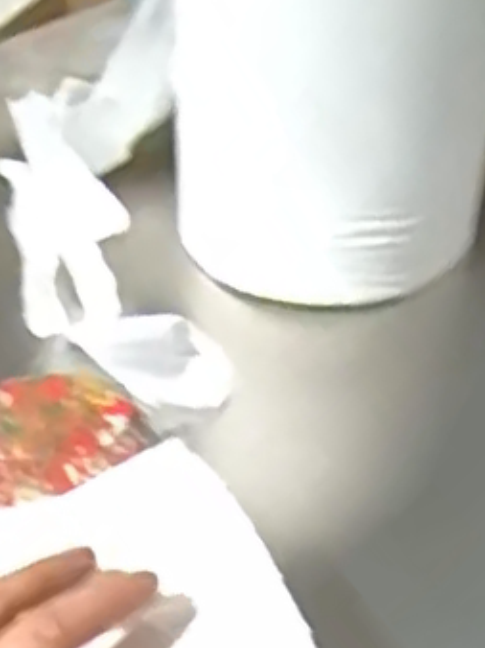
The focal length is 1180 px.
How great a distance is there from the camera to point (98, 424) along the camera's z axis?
1.595ft

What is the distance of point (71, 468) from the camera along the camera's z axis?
0.47 metres

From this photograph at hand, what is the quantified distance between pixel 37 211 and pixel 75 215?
2.1cm

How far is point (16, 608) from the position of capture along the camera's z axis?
14.04 inches

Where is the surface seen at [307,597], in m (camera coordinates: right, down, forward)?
(0.037, 0.152, 0.655)

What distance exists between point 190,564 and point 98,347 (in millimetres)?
238

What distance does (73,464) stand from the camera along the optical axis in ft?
1.55

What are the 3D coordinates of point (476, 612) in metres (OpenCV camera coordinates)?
(0.230, 0.285, 1.174)

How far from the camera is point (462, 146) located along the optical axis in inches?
25.09

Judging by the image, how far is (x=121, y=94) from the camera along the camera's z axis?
2.335ft

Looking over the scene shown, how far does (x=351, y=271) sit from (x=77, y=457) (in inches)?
8.63

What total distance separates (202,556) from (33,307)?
250mm

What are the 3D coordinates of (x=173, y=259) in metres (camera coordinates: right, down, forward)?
(-0.046, -0.042, 0.786)

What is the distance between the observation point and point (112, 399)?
504 millimetres

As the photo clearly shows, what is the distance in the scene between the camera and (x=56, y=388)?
50.1 centimetres

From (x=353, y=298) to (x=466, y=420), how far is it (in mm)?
503

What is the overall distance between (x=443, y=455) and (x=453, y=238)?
0.49 metres

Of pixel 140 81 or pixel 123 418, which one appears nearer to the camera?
pixel 123 418

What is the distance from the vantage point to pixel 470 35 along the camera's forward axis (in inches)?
22.83
